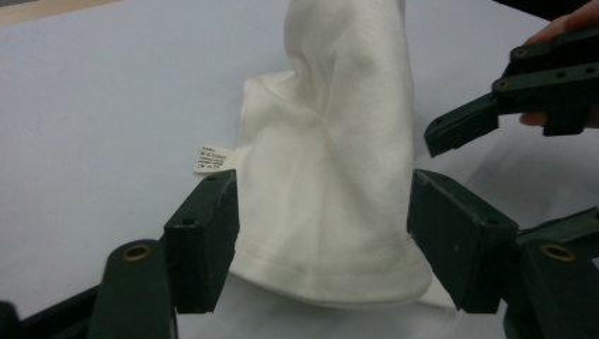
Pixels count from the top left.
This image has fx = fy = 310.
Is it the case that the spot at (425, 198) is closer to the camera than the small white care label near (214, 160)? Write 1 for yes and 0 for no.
1
